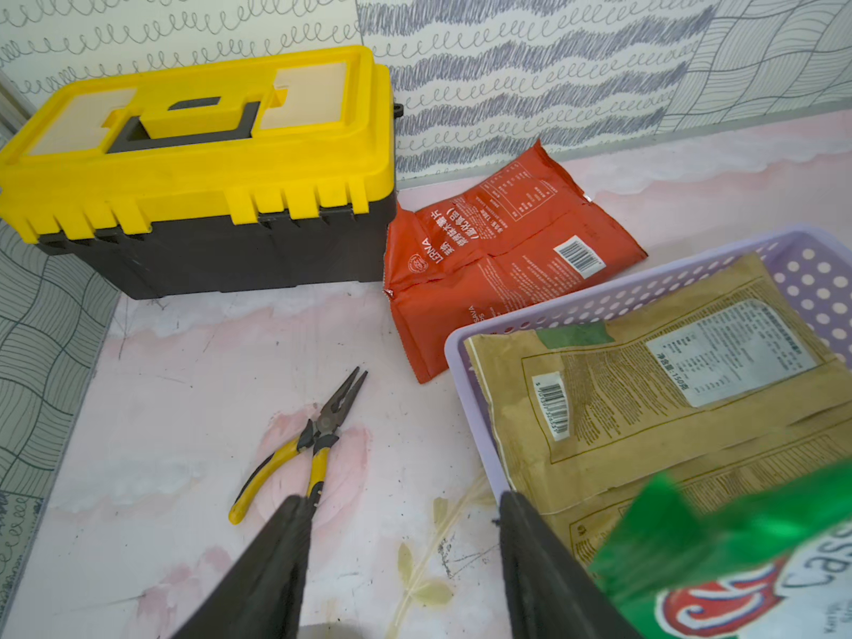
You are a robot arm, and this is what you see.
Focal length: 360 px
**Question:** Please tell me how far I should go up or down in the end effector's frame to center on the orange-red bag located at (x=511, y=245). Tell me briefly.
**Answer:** Go 3.6 centimetres down.

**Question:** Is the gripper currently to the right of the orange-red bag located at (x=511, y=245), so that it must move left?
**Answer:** No.

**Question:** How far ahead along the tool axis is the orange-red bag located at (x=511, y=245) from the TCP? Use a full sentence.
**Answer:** In the gripper's forward direction, the gap from the tips to the orange-red bag located at (x=511, y=245) measures 34.2 centimetres.

